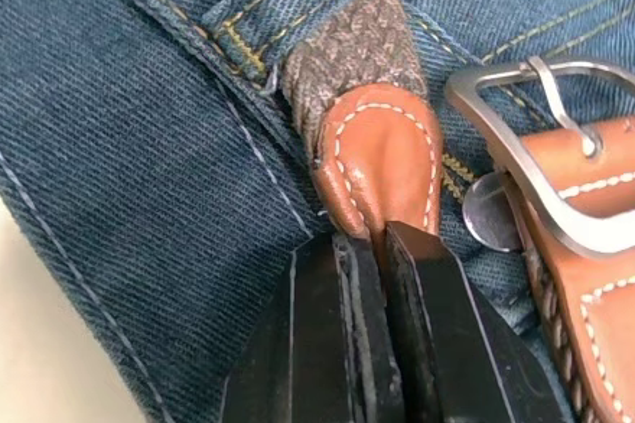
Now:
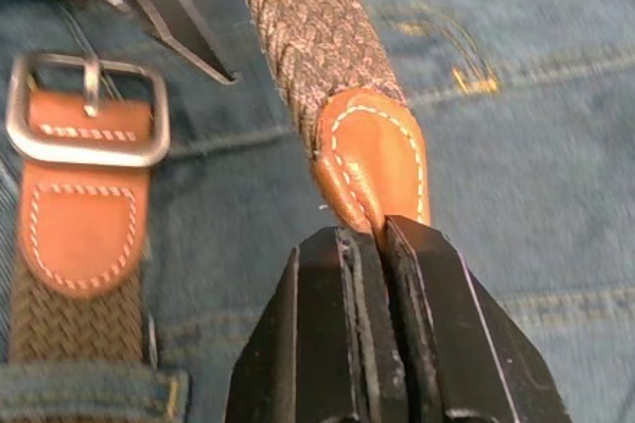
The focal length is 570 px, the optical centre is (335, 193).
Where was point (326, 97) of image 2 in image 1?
moved
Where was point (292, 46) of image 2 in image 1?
moved
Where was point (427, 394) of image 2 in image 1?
on the gripper
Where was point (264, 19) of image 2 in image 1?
moved
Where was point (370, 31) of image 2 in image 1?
moved
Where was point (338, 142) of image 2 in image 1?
moved
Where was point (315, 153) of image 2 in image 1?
moved
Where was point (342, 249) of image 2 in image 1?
on the gripper
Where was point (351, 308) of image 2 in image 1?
on the gripper
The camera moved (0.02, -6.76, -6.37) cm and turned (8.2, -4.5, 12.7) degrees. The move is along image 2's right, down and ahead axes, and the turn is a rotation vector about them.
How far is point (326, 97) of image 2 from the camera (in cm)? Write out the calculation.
In image 1: it moved, so can't triangulate
Depth by eye ≈ 9.8 cm
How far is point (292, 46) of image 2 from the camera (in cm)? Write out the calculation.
In image 1: it moved, so can't triangulate
Depth by eye ≈ 10.3 cm
